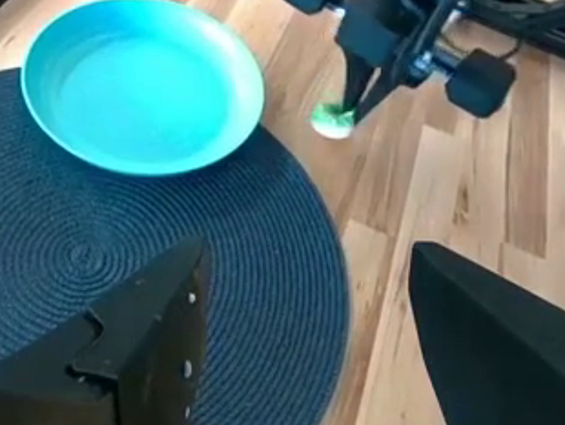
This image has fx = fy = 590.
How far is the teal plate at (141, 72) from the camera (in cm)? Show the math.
True span ~ 20.2 cm
Edge pixels: (22, 85), (263, 85)
Span in the image = 263 - 22 = 241 px
Depth = focal length * true span / span in the image = 590 * 20.2 / 241 = 49.5 cm
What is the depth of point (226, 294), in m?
0.434
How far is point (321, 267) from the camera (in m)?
0.465
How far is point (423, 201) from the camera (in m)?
0.536
